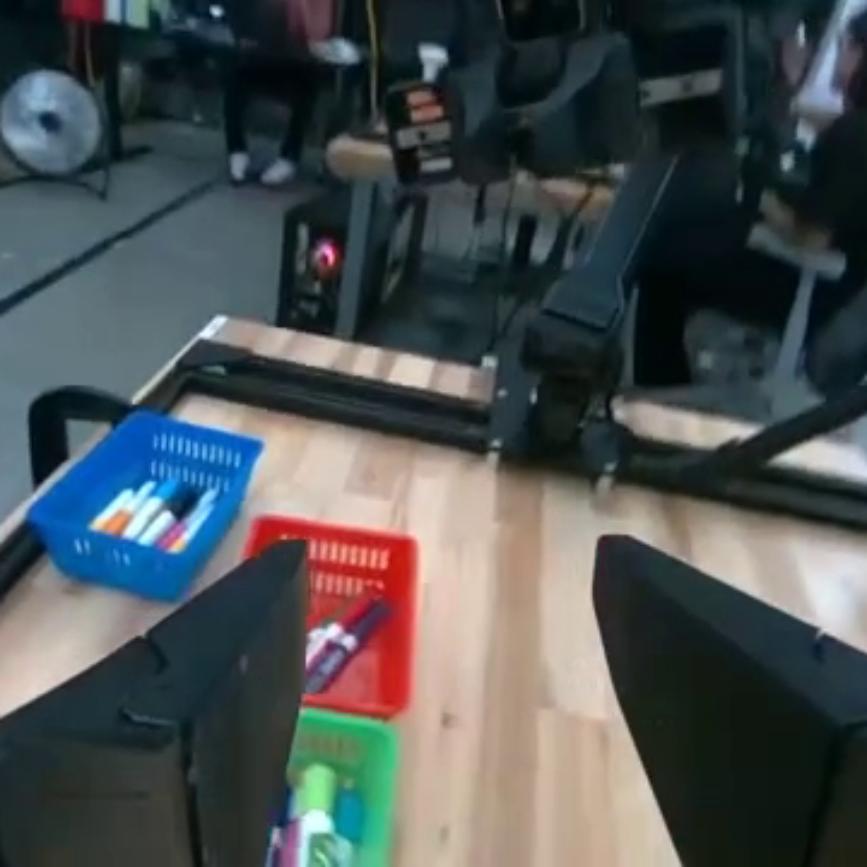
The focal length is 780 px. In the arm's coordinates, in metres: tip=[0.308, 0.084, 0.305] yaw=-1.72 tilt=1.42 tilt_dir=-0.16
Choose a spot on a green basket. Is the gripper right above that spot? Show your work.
Green basket: pixel (348, 742)
Spot straight below the gripper: below the picture
Gap right in the picture ≈ -0.012 m
Gap up in the picture ≈ 0.194 m
Picture right, in the arm's axes = (cos(yaw), sin(yaw)) = (cos(-1.72), sin(-1.72)) = (-0.149, -0.989)
Picture up, in the arm's axes = (-sin(yaw), cos(yaw)) = (0.989, -0.149)
Move = gap right × picture right + gap up × picture up = -0.012 × (-0.149, -0.989) + 0.194 × (0.989, -0.149) = (0.194, -0.017) m
New position = tip + move = (0.308, 0.084) + (0.194, -0.017) = (0.502, 0.067) m
Length of the move = √(0.194² + (-0.017)²) = 0.195 m
Lined up (within 0.02 m)? 0.195 ≥ 0.02, so no
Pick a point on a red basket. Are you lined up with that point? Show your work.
Red basket: pixel (360, 557)
Spot straight below the gripper: below the picture
Gap right in the picture ≈ -0.011 m
Gap up in the picture ≈ 0.353 m
Picture right, in the arm's axes = (cos(yaw), sin(yaw)) = (cos(-1.72), sin(-1.72)) = (-0.149, -0.989)
Picture up, in the arm's axes = (-sin(yaw), cos(yaw)) = (0.989, -0.149)
Move = gap right × picture right + gap up × picture up = -0.011 × (-0.149, -0.989) + 0.353 × (0.989, -0.149) = (0.351, -0.042) m
New position = tip + move = (0.308, 0.084) + (0.351, -0.042) = (0.659, 0.042) m
Length of the move = √(0.351² + (-0.042)²) = 0.354 m
Lined up (within 0.02 m)? 0.354 ≥ 0.02, so no
